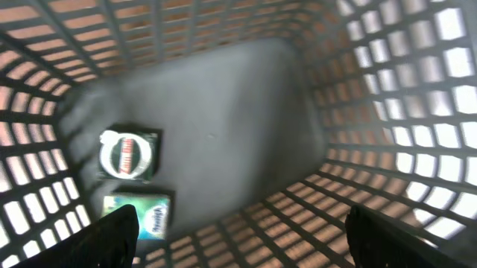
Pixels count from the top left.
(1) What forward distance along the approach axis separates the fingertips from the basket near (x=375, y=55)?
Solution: 22.5 centimetres
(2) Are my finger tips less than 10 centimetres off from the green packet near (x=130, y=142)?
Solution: No
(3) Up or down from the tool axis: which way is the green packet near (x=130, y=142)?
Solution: Down
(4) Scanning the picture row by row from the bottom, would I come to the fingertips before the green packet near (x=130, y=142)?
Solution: Yes
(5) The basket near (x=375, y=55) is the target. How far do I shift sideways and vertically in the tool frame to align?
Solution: 15.9 centimetres right, 3.1 centimetres up
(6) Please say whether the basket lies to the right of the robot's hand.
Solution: Yes
